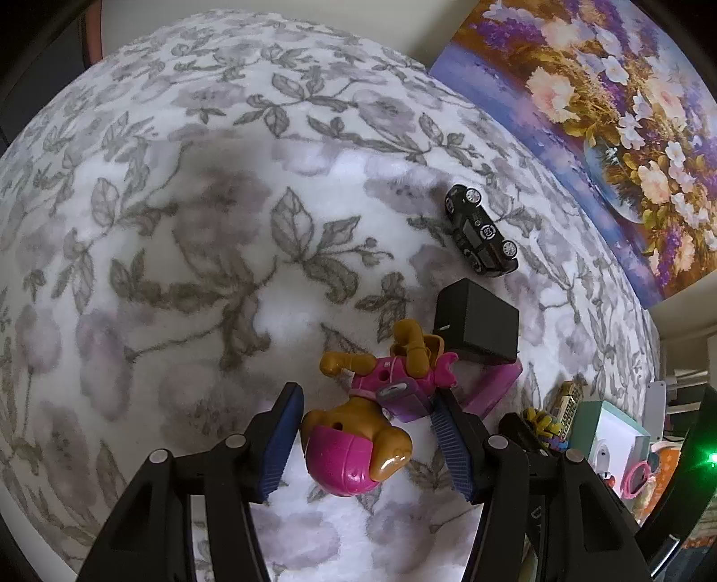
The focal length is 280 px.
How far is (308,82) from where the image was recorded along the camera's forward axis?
0.628 ft

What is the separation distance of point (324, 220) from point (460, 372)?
0.13 meters

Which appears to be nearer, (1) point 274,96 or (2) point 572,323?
(1) point 274,96

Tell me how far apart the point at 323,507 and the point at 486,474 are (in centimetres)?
10.0

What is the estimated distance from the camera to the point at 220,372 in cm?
12.3

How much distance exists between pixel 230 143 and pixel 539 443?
281 mm

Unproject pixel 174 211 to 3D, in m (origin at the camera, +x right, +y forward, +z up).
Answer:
(-0.115, 0.130, 0.063)

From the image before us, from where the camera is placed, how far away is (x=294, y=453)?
0.12m

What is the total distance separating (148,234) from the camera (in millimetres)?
122

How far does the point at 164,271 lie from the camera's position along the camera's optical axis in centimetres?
12.2

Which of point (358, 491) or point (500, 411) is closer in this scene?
point (358, 491)

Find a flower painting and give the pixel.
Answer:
[596, 121]

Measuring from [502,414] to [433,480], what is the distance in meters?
0.07

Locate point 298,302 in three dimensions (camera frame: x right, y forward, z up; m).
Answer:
(-0.034, 0.144, 0.007)

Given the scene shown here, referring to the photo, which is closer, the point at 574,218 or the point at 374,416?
the point at 374,416

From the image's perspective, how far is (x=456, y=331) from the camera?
0.14 metres

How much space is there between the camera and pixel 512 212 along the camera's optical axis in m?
0.21

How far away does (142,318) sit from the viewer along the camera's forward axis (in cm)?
11.3

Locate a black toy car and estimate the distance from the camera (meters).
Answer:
(482,235), 0.166 meters
